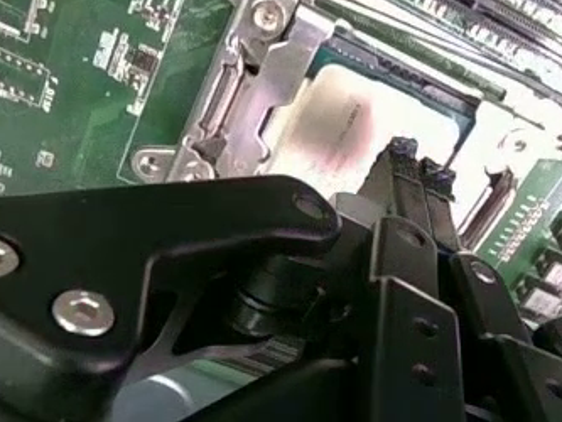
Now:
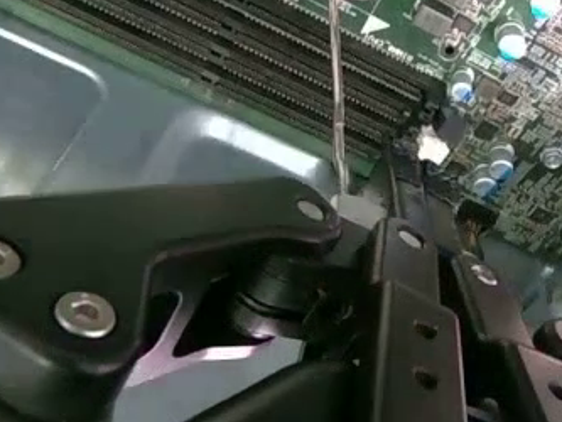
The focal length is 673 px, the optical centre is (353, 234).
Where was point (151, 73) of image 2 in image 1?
[232, 376]
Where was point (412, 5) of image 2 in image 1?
hidden
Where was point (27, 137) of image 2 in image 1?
out of view
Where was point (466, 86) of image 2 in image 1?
hidden
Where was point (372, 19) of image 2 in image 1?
hidden
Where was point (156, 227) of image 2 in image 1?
on the gripper
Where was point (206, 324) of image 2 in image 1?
on the gripper
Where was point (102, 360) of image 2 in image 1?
on the gripper
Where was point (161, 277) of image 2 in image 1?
on the gripper
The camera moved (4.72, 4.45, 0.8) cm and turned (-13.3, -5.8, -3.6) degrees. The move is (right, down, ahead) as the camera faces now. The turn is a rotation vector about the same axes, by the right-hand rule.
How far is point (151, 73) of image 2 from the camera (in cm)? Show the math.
Same point in image 1: (232, 376)
Lens distortion: small
With the camera's turn undone = (232, 376) rotated by (13.3, 5.8, 3.6) degrees = (300, 211)
Parallax in x = 300 - 151 = 149 px
Pixels from centre = 300 - 353 = -53 px
Depth = (focal length · move right - pixels from centre · move ahead) / parallax = (673 · 4.72 - (-53) · 0.8) / 149 = (3176.56 - (-42.4)) / 149 = 3218.96 / 149 = 21.6 cm
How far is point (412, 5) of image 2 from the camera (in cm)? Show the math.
Same point in image 1: hidden, so can't triangulate
Depth ≈ 19.1 cm
